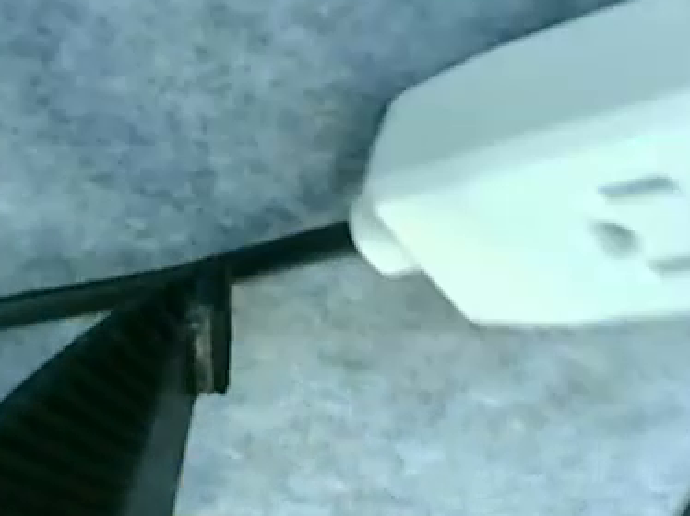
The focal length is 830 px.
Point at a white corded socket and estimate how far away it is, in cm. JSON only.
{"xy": [652, 157], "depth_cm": 7.0}
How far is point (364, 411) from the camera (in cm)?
13.6
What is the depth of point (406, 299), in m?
0.119
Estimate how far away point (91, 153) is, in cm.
10.9
